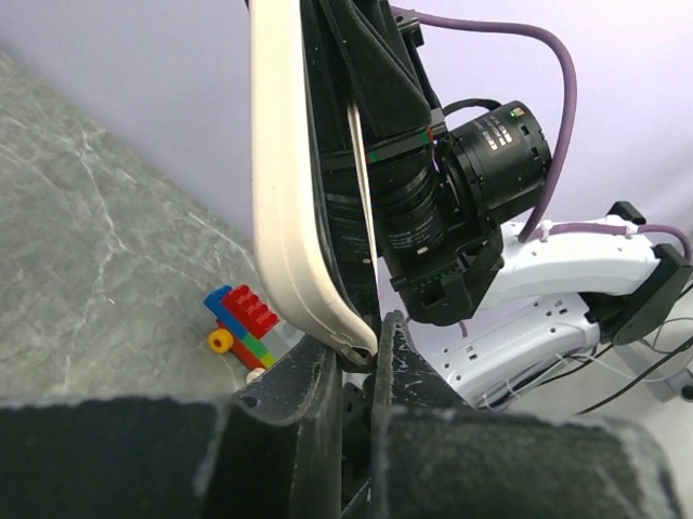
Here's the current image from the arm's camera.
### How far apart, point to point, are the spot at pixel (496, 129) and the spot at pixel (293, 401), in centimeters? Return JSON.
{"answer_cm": 23.5}

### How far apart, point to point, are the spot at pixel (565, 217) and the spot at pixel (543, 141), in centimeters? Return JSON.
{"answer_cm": 52.5}

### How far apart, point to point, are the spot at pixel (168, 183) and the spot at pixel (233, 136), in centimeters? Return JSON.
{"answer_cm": 12.1}

